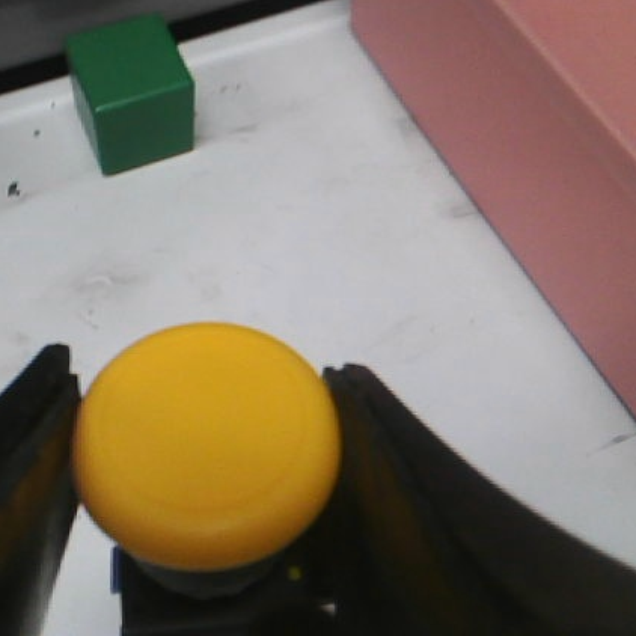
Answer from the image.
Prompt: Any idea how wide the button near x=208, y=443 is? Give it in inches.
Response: Around 1.4in across.

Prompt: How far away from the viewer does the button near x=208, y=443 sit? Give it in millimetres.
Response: Roughly 101mm.

